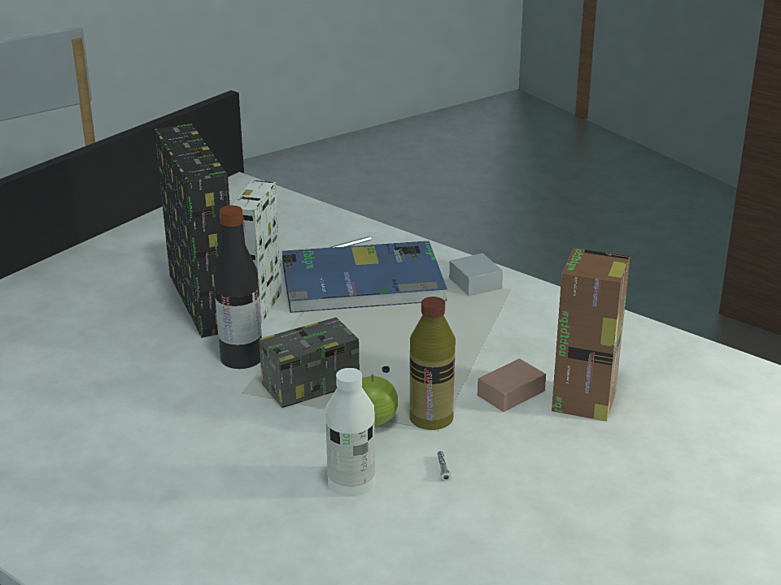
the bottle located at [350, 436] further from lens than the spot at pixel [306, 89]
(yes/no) no
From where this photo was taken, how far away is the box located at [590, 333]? 1.58 m
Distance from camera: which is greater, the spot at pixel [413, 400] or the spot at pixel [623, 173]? the spot at pixel [623, 173]
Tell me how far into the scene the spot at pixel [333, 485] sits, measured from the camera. 1.50 m
